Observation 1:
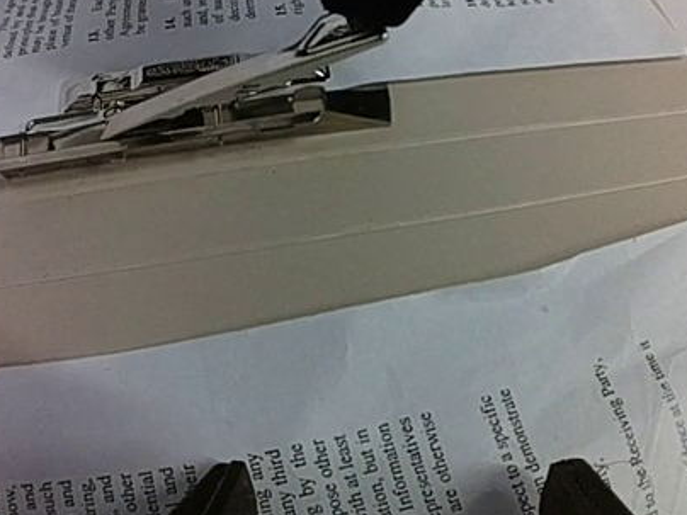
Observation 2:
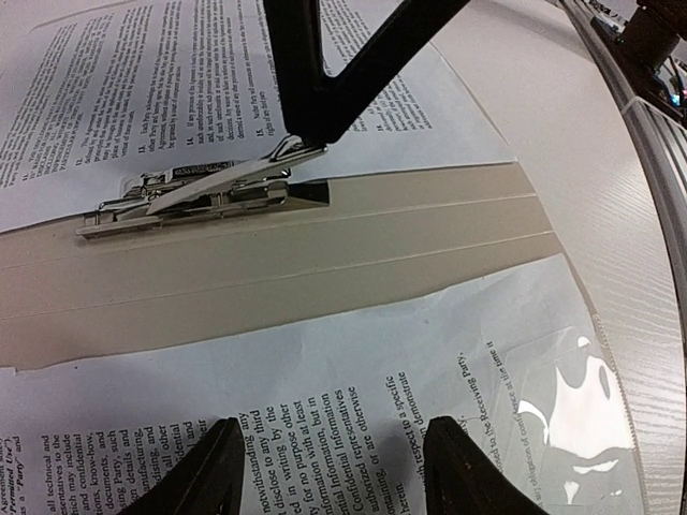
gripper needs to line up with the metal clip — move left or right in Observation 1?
left
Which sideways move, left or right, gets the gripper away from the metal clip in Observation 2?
right
